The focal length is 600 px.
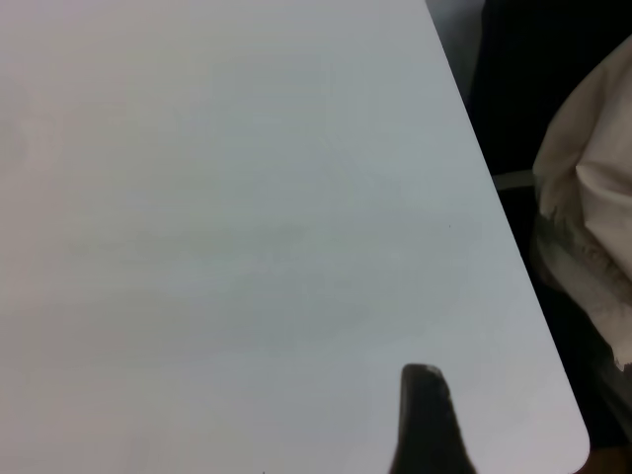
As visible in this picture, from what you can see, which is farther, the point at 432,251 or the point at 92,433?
the point at 432,251

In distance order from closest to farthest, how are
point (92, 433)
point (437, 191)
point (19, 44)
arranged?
point (92, 433)
point (437, 191)
point (19, 44)

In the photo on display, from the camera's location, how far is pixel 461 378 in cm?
46.4

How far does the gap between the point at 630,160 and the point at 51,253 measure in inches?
22.63

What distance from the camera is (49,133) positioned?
56.7cm

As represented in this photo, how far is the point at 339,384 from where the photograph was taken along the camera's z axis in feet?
1.493

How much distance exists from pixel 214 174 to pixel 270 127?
0.255 feet

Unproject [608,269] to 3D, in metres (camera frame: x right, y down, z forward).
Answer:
(0.342, 0.031, 0.695)

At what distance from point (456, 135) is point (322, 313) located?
0.793 feet

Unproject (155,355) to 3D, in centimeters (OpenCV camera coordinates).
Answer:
(-11.8, 8.7, 45.7)

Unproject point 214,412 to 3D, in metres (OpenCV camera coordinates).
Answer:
(-0.070, 0.124, 0.438)

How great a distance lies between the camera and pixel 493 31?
0.931 m

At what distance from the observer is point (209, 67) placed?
629 millimetres

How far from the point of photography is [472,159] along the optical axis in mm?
584

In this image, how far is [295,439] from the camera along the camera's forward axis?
16.97 inches

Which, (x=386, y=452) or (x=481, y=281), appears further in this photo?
(x=481, y=281)

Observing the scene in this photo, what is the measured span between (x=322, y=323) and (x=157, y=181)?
20.2cm

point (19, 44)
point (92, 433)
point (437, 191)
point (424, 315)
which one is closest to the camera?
point (92, 433)

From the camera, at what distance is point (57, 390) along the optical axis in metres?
0.439

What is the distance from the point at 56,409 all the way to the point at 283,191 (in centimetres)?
25.7

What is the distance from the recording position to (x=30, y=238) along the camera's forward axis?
506 mm

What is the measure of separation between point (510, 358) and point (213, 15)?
0.477m

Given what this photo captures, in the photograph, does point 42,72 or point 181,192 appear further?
point 42,72
